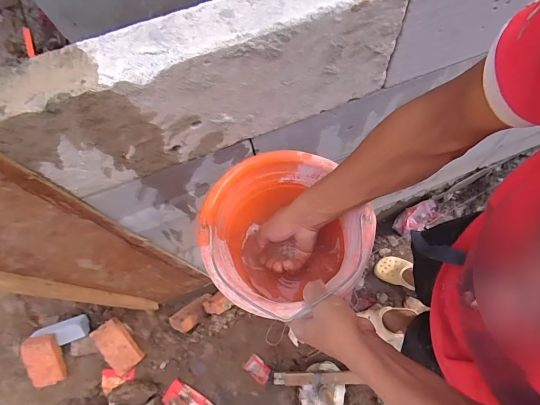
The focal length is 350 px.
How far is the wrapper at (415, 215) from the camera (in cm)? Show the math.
Endpoints: (392, 228), (437, 207)
Actual size: about 21.3 cm
Size in the image = sqrt((437 - 392)^2 + (228 - 207)^2) = 50 px
Distance = focal length * actual size / size in the image = 350 * 21.3 / 50 = 149.1 cm
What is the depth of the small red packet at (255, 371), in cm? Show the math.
Endpoints: (248, 359), (268, 380)
Actual size: about 11.0 cm
Size in the image = sqrt((268 - 248)^2 + (380 - 359)^2) = 29 px
Distance = focal length * actual size / size in the image = 350 * 11.0 / 29 = 132.8 cm
